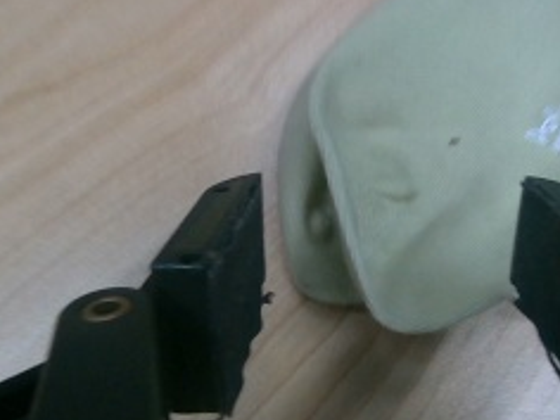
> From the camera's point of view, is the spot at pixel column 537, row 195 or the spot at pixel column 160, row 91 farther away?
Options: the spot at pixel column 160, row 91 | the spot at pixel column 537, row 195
the spot at pixel column 160, row 91
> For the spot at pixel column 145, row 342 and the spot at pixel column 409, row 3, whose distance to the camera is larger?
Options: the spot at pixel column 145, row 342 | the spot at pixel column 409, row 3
the spot at pixel column 409, row 3
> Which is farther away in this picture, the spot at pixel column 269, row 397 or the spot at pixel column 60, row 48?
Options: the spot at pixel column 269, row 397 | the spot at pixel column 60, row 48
the spot at pixel column 60, row 48
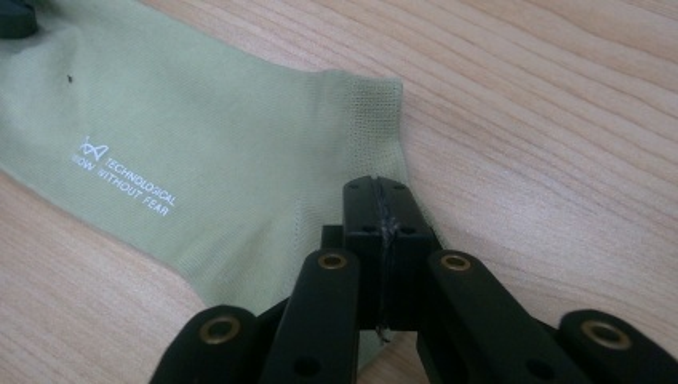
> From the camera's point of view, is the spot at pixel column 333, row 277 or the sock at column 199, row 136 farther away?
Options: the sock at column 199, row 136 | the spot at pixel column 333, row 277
the sock at column 199, row 136
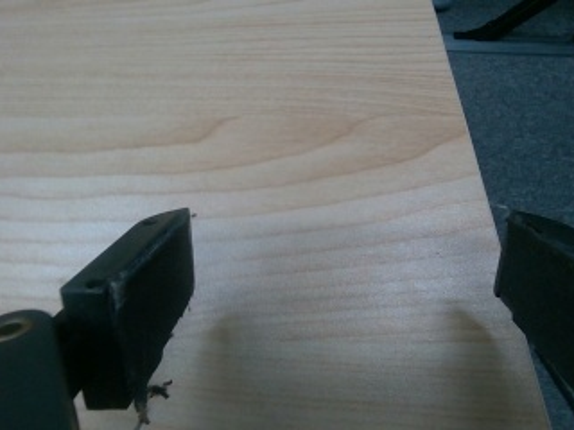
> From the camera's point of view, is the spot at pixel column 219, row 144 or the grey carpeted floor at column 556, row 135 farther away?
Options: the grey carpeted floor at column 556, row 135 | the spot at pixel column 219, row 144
the grey carpeted floor at column 556, row 135
